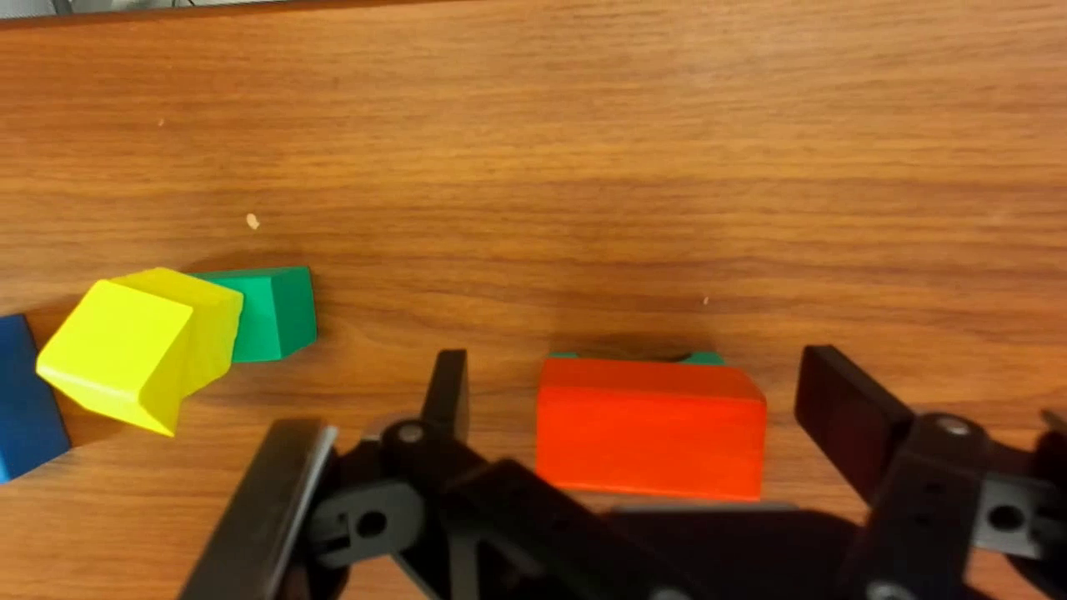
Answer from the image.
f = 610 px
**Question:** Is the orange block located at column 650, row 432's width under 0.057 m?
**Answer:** Yes.

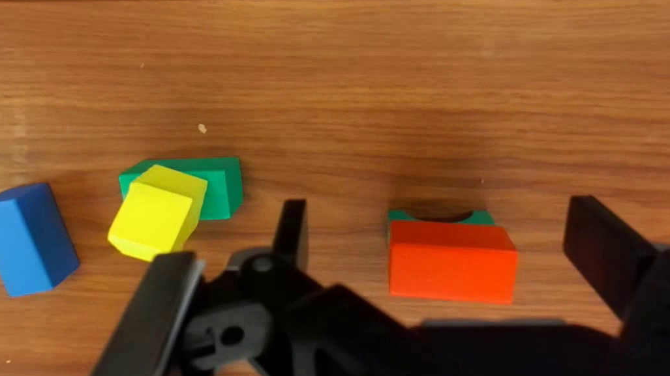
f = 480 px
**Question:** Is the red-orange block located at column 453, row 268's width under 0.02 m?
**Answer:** No.

